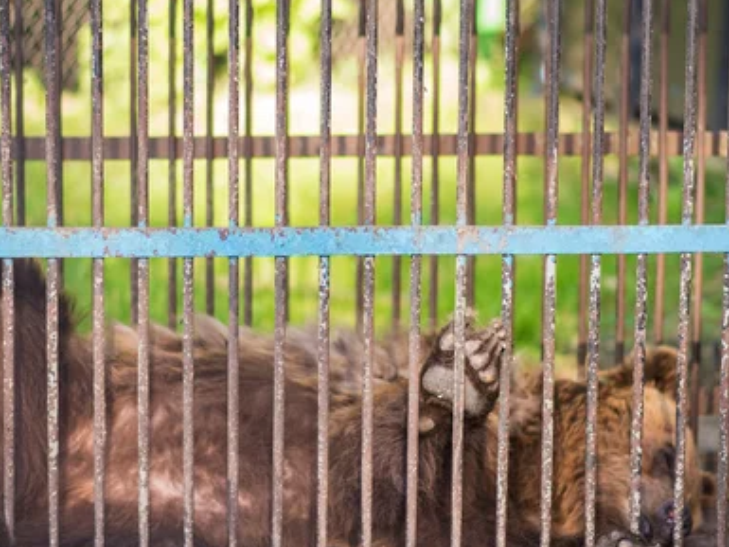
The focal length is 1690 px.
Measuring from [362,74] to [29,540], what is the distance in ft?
6.86

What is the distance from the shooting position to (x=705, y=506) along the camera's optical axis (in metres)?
5.72

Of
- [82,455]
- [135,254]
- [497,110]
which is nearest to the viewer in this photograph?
[135,254]

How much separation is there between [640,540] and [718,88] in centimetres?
619

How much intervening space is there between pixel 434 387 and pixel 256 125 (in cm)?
561

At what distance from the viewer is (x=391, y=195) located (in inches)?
356

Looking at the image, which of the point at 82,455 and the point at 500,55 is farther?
the point at 500,55

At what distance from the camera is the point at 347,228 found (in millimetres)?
4188

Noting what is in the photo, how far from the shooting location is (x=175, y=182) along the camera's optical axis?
5.54 m

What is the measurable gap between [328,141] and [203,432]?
1.22m

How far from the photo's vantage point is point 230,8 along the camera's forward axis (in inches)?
161

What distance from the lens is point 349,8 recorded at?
407 inches

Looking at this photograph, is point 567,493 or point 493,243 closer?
point 493,243

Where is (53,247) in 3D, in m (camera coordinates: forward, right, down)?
(4.12, -0.76, -0.06)

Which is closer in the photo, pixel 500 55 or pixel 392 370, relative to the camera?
pixel 392 370

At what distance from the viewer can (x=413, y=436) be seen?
4.26 meters

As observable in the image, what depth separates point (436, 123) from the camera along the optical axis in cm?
572

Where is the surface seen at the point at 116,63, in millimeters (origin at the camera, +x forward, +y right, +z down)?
(9946, -1463, -1240)

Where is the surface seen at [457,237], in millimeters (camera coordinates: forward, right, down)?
(4208, 230, -89)

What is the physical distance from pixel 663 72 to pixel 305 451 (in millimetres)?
1634

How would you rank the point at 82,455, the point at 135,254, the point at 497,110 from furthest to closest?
the point at 497,110
the point at 82,455
the point at 135,254

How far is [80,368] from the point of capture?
4869 mm

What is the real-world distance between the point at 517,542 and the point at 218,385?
0.98m
